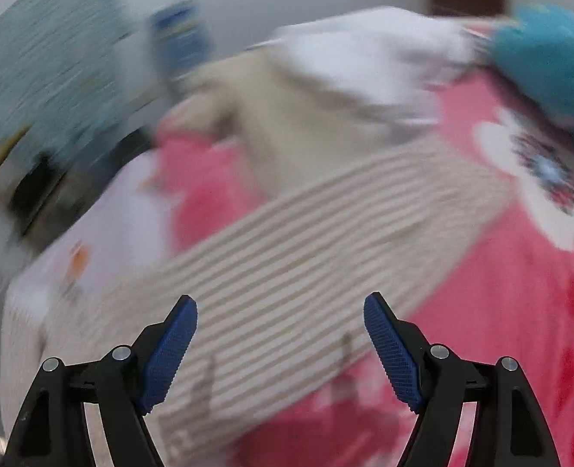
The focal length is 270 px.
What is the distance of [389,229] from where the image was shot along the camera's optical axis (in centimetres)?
19.1

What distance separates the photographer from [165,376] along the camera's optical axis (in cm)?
7.3

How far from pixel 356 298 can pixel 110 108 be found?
5.313ft

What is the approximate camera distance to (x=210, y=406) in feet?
0.531

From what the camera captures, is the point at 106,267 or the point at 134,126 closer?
the point at 106,267

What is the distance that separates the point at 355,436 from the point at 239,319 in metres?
0.115

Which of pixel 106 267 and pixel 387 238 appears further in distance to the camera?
pixel 106 267

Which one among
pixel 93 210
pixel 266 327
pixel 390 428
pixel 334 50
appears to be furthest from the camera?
pixel 93 210

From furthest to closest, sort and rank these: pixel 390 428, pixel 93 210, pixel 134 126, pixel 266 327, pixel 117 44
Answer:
1. pixel 134 126
2. pixel 117 44
3. pixel 93 210
4. pixel 266 327
5. pixel 390 428

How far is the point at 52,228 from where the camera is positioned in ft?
3.568

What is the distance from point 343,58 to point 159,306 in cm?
30.5

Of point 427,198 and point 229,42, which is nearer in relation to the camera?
point 427,198

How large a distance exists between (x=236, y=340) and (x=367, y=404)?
100 mm

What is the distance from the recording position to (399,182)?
0.213 meters

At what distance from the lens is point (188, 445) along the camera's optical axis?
14.7 cm

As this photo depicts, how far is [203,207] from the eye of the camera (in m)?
0.253

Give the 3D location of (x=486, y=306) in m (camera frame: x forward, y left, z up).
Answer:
(0.138, -0.135, -0.050)

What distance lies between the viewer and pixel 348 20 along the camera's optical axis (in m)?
0.263

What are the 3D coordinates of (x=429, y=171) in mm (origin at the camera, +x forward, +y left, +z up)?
(214, -131, 56)

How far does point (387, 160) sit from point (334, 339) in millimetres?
157

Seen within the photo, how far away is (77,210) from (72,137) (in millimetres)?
462

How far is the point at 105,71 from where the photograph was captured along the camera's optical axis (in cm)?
99.2

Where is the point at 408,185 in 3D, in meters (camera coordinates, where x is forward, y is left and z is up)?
(0.210, -0.104, 0.041)
